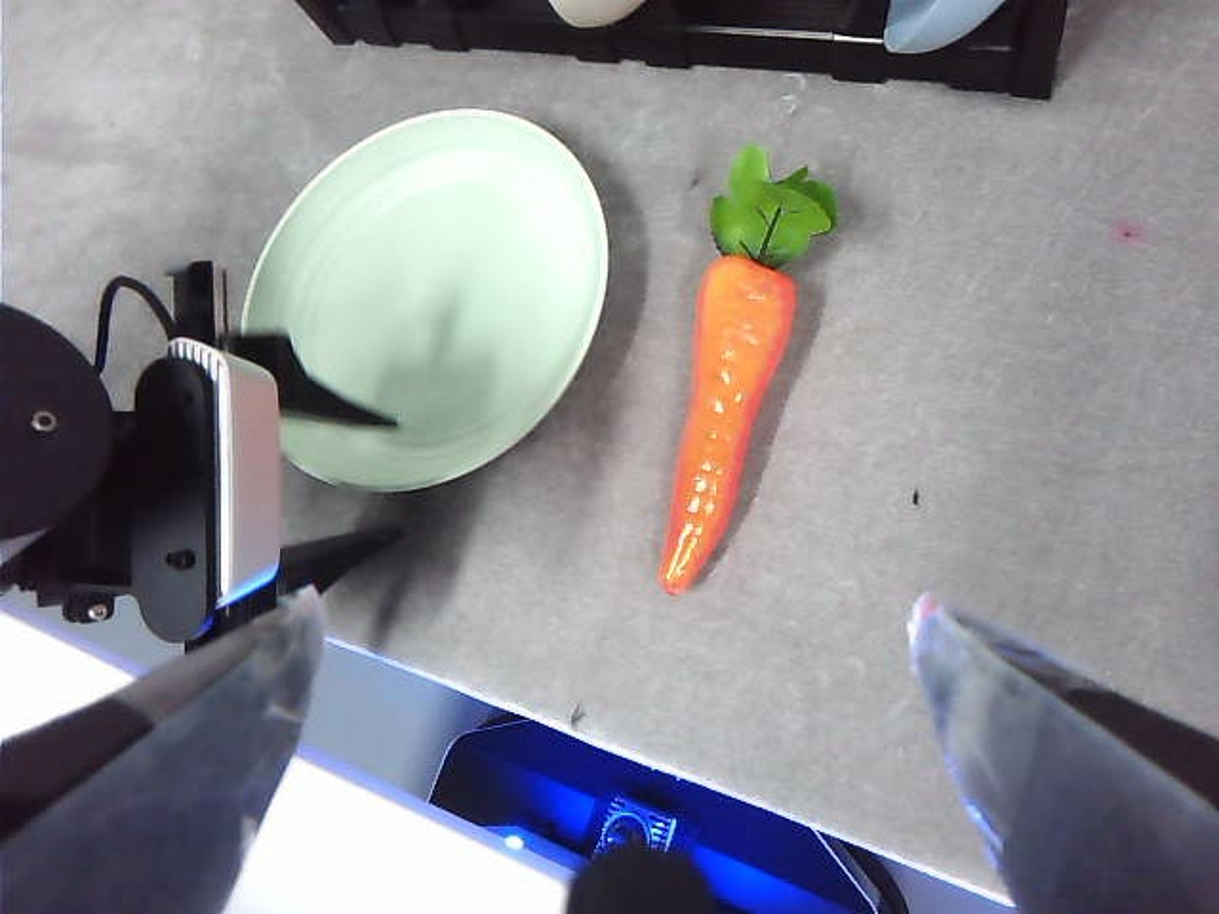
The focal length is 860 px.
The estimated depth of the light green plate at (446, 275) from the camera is 447 mm.
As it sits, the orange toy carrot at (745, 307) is 57 mm tall.
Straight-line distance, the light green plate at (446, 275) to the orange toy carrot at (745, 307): 176 mm.
